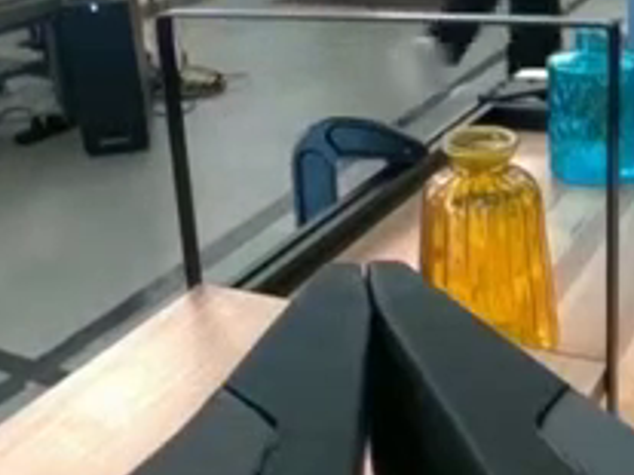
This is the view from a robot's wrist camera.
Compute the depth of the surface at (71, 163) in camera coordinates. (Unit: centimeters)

364.9

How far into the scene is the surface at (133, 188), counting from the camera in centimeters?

335.2

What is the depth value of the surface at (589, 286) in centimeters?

55.4

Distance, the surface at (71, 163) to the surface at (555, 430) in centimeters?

370.9

